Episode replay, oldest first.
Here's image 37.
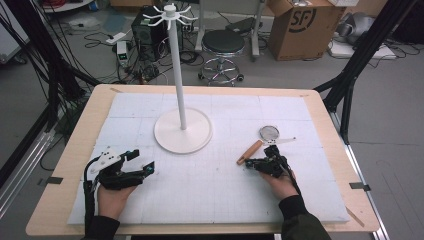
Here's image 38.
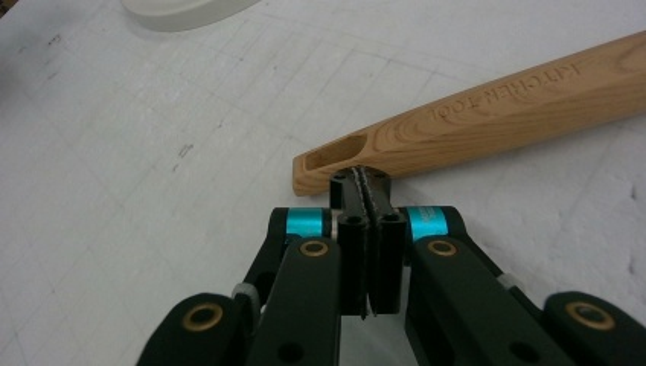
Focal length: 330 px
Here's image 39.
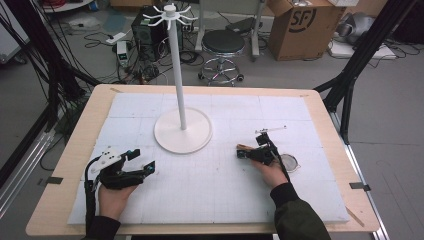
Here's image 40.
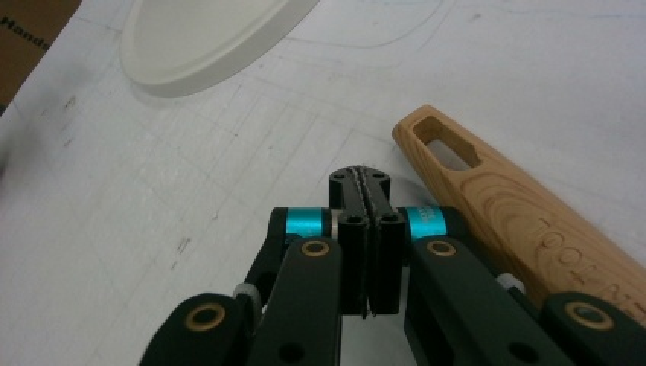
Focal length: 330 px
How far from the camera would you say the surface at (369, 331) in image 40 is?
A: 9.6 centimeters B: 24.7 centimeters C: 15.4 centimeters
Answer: A
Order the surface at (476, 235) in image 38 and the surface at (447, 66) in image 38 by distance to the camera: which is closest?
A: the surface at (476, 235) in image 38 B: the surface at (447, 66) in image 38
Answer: A
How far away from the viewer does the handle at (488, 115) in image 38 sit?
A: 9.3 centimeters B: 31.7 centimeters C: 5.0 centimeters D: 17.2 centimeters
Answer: A
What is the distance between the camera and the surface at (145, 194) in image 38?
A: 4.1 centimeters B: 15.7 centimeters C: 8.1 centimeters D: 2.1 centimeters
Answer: B
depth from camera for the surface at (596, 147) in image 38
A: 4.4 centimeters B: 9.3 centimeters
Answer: B
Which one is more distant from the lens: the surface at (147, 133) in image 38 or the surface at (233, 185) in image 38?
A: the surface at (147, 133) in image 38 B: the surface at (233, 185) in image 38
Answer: A
